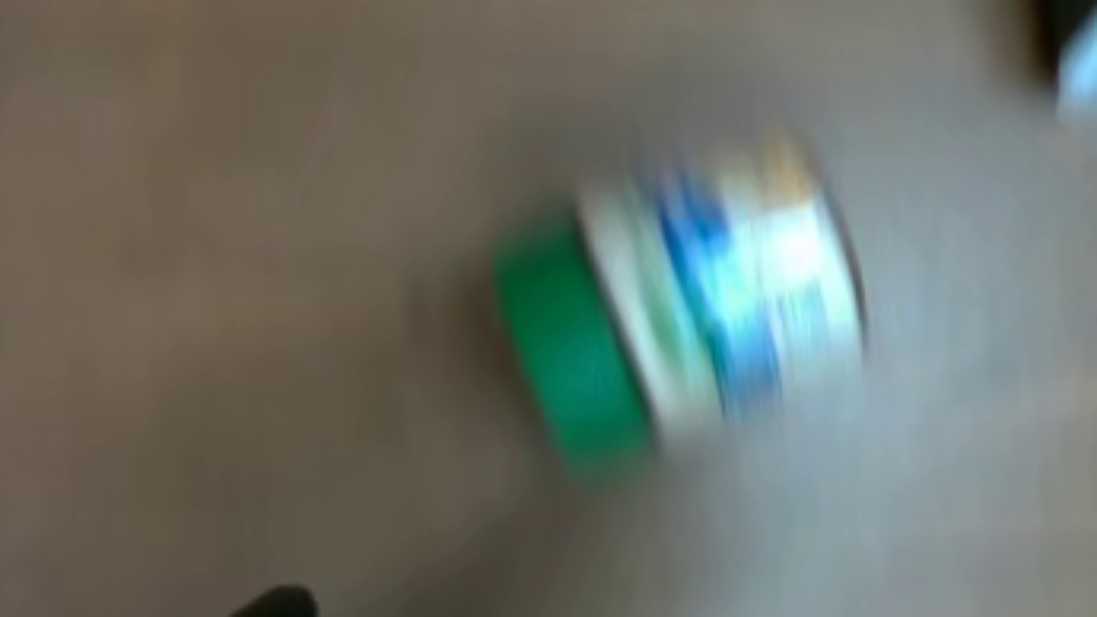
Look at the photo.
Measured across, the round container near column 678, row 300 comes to 8.6 cm.
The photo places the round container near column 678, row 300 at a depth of 25.1 cm.
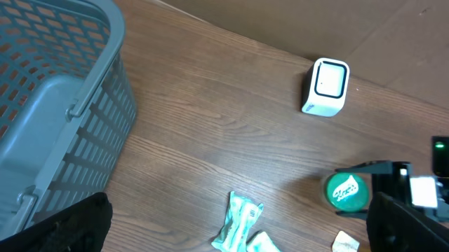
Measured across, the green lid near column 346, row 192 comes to 7.2 cm.
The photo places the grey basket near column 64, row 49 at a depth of 44.0 cm.
